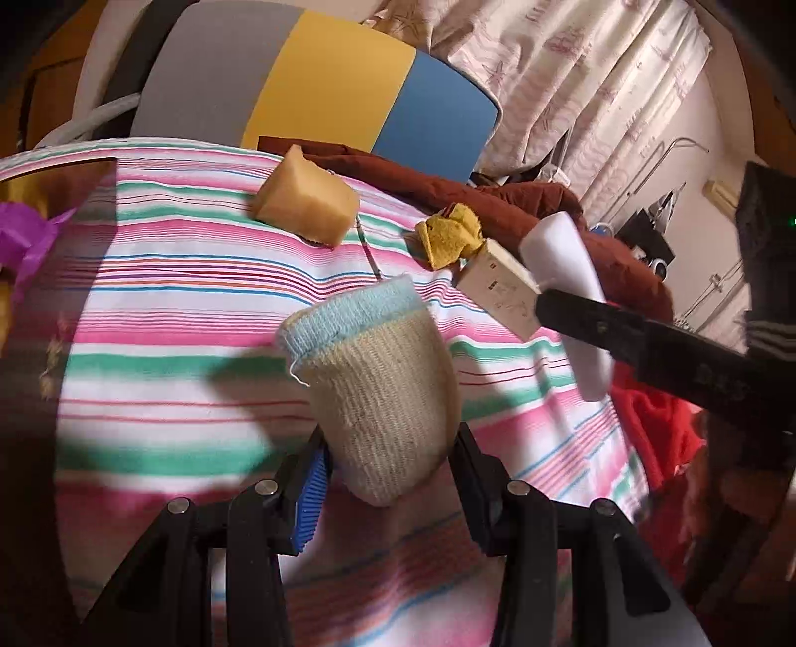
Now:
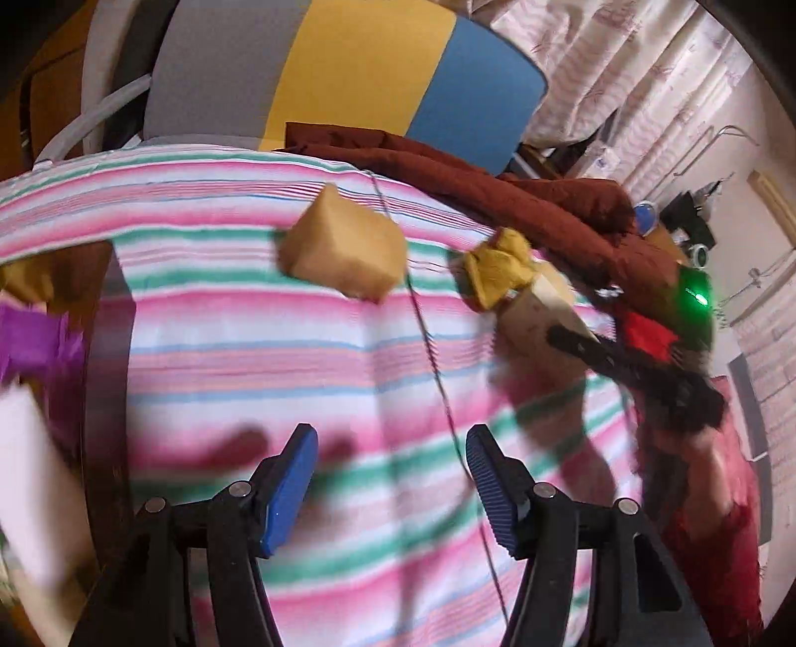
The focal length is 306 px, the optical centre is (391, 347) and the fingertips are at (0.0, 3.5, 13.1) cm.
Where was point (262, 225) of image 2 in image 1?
[235, 189]
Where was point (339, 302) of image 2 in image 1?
[297, 242]
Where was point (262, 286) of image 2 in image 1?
[231, 222]
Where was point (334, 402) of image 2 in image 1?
[285, 303]
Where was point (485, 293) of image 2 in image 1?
[436, 255]
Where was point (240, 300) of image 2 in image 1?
[210, 228]
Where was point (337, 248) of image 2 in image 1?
[299, 187]
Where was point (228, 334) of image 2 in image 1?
[197, 249]
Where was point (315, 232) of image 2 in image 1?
[280, 177]
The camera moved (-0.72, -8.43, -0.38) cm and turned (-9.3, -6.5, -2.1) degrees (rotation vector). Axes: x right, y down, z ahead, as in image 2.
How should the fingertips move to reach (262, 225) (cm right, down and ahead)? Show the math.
Same point in image 1: (235, 189)
Lens distortion: too large to triangulate
Depth ~ 21.2 cm
Right of the camera ~ -10.1 cm
Down from the camera ~ -9.6 cm
Offset = (right, down, depth) - fingertips = (-10.1, -9.6, 21.2) - (0.0, 3.5, 13.1) = (-10.1, -13.1, 8.1) cm
Between the fingers? no
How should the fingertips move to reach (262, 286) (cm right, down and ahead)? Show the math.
Same point in image 1: (231, 222)
Lens distortion: too large to triangulate
Depth ~ 18.6 cm
Right of the camera ~ -8.4 cm
Down from the camera ~ -4.0 cm
Offset = (right, down, depth) - fingertips = (-8.4, -4.0, 18.6) - (0.0, 3.5, 13.1) = (-8.4, -7.5, 5.5) cm
Between the fingers? no
